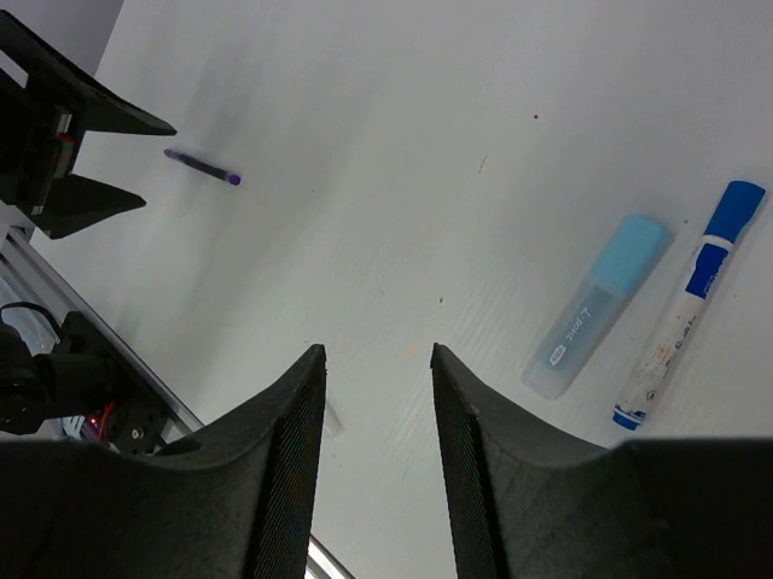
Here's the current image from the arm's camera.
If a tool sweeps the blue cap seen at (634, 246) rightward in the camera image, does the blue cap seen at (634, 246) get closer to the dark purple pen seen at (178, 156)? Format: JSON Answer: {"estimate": "no"}
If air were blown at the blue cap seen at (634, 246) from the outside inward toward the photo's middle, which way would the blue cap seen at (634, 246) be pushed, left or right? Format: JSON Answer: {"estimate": "left"}
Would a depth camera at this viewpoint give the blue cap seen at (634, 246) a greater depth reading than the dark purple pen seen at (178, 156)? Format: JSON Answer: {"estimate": "no"}
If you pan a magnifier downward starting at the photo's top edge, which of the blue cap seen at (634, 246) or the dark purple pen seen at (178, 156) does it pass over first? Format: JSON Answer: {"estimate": "the dark purple pen"}
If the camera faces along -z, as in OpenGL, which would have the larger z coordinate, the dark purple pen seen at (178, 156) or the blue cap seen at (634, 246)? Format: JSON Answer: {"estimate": "the blue cap"}
